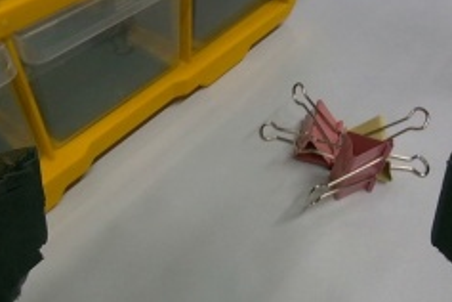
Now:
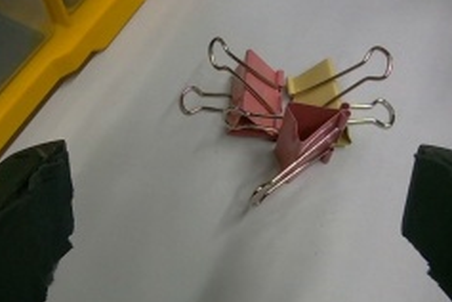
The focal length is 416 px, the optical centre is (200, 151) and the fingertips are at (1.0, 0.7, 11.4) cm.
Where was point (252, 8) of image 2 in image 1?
[324, 77]
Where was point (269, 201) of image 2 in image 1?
[320, 208]
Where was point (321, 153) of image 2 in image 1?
[367, 179]
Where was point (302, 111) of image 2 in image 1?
[356, 139]
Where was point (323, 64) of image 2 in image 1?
[375, 119]
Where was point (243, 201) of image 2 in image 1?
[300, 204]
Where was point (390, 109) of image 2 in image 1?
[425, 163]
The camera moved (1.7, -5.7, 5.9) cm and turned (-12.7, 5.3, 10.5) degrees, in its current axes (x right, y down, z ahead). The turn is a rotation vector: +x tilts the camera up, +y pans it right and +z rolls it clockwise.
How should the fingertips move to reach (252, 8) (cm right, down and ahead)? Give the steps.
In image 1: (324, 77)
Lens distortion: small
Without the rotation = (324, 77) rotated by (12.7, -5.3, -10.5) degrees = (266, -40)
Shift in y = -40 − 8 = -48 px
Pixels from centre = -40 − 151 = -191 px
Depth = (focal length × move down − pixels from centre × move ahead) / shift = (416 × (-5.7) − (-191) × 5.9) / (-48) = (-2371.2 − (-1126.9)) / (-48) = -1244.3 / (-48) = 25.9 cm
Right of the camera = (x − centre x) × depth / focal length = (252 − 200) × 25.9 / 416 = 3.2 cm
Down from the camera = (y − centre y) × depth / focal length = (8 − 151) × 25.9 / 416 = -8.9 cm
Offset = (right, down, depth) − fingertips = (3.2, -8.9, 25.9) − (1.0, 0.7, 11.4) = (2.2, -9.6, 14.5) cm
If I closed now, would that point be between the fingertips? no
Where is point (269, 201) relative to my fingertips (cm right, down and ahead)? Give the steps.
In image 1: (320, 208)
Lens distortion: small
Without the rotation = (320, 208) rotated by (12.7, -5.3, -10.5) degrees = (279, 97)
Shift in y = 97 − 201 = -104 px
Pixels from centre = 97 − 151 = -54 px
Depth = (focal length × move down − pixels from centre × move ahead) / shift = (416 × (-5.7) − (-54) × 5.9) / (-104) = (-2371.2 − (-318.6)) / (-104) = -2052.6 / (-104) = 19.7 cm
Right of the camera = (x − centre x) × depth / focal length = (269 − 200) × 19.7 / 416 = 3.3 cm
Down from the camera = (y − centre y) × depth / focal length = (201 − 151) × 19.7 / 416 = 2.4 cm
Offset = (right, down, depth) − fingertips = (3.3, 2.4, 19.7) − (1.0, 0.7, 11.4) = (2.3, 1.7, 8.3) cm
If I closed now, would that point be between the fingertips? no
